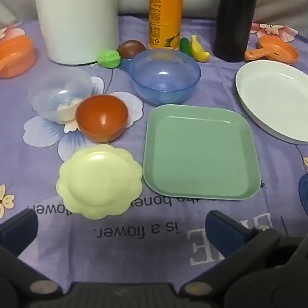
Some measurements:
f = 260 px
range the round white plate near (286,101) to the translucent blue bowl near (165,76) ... 8.2 inches
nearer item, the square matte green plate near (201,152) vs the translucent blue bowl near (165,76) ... the square matte green plate
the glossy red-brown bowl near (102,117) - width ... 2.5 inches
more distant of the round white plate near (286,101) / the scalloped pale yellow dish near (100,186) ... the round white plate
